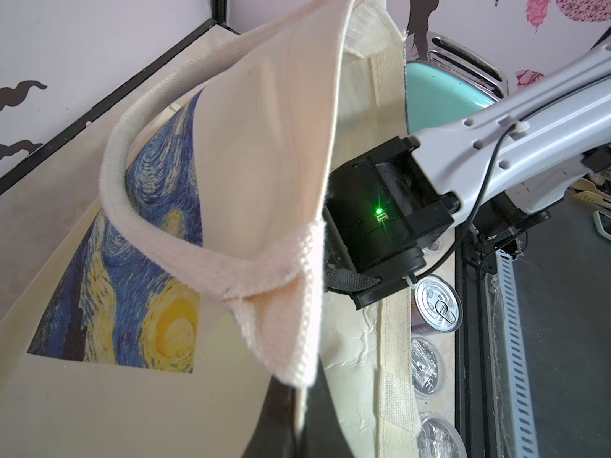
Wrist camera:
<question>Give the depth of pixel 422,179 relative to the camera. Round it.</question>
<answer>~7 inches</answer>
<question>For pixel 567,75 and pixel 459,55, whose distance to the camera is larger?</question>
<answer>pixel 459,55</answer>
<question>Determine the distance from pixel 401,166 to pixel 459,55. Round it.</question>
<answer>~19 inches</answer>
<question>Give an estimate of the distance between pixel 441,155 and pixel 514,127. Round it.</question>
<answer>~2 inches</answer>
